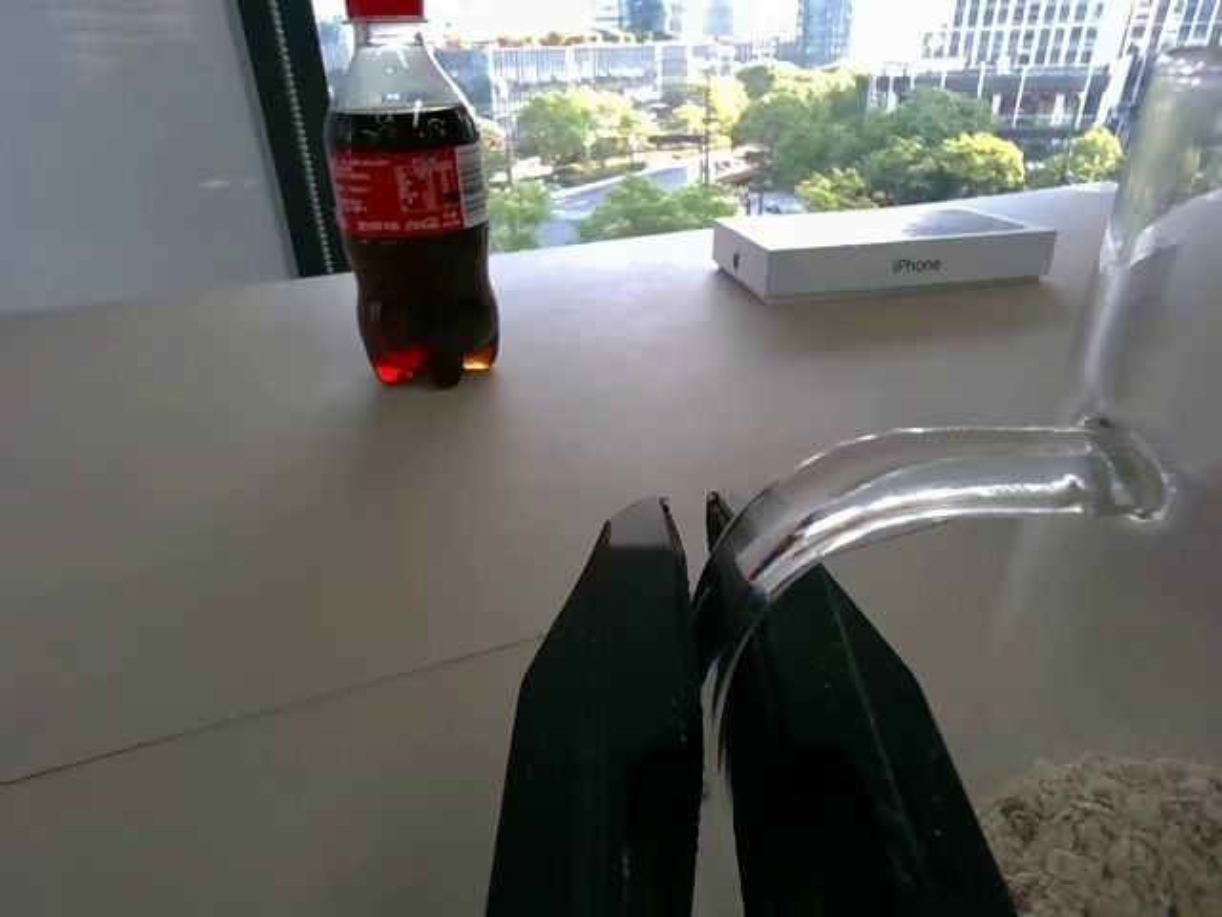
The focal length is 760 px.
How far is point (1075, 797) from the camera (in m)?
0.129
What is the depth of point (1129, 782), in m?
0.131
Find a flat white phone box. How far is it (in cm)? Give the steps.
Position in the image: (881, 249)
Edges: (715, 261), (1054, 241)
Apparent size = √((1054 − 715)² + (261 − 241)²) = 340 px
Physical size ≈ 21.6 cm
Distance = focal length × physical size ÷ apparent size = 760 × 21.6 ÷ 340 = 48.3 cm
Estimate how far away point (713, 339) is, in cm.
41.8
